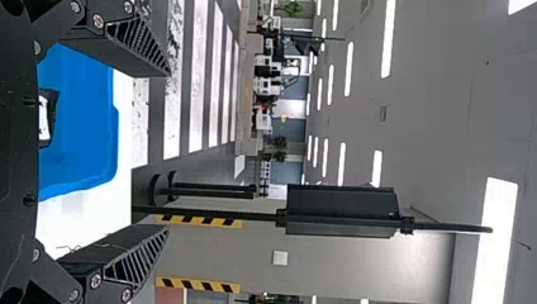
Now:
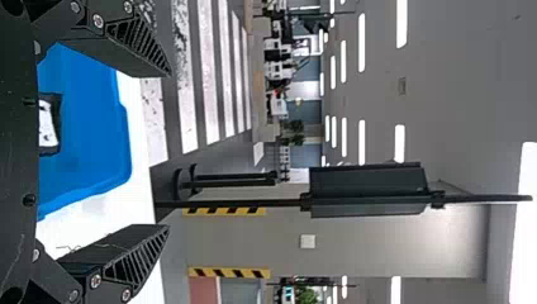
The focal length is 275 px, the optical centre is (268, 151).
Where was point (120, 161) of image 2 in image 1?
[107, 160]
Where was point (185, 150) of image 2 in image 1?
[166, 156]
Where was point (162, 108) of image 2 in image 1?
[147, 112]
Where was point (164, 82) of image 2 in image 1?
[151, 87]
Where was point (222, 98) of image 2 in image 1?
[208, 107]
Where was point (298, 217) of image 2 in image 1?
[272, 232]
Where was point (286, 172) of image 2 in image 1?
[265, 187]
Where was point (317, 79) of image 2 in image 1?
[304, 98]
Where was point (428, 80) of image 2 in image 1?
[407, 111]
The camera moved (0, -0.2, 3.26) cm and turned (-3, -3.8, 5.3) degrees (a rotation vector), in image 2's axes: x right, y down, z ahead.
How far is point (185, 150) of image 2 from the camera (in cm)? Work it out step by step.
In image 1: (166, 156)
Lens distortion: small
With the camera's turn undone = (166, 156) rotated by (3, 3.8, -5.3) degrees = (187, 150)
Disparity in x = 187 − 185 = 2 px, too small to triangulate
Depth ≈ 271.4 cm
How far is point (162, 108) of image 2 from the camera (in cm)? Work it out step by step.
In image 1: (147, 112)
Lens distortion: small
With the camera's turn undone = (147, 112) rotated by (3, 3.8, -5.3) degrees = (164, 109)
Disparity in x = 164 − 162 = 2 px, too small to triangulate
Depth ≈ 226.5 cm
